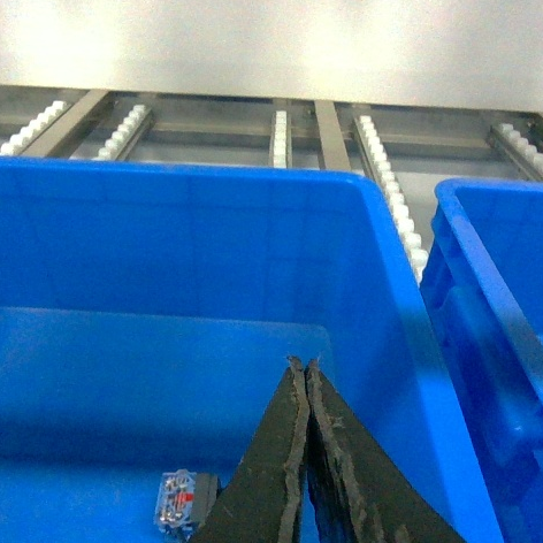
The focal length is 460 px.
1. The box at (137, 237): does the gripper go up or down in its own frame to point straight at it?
Down
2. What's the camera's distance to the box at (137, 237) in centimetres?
Approximately 39.8 centimeters
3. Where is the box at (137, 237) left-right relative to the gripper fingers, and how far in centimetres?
Left: 11.9 centimeters
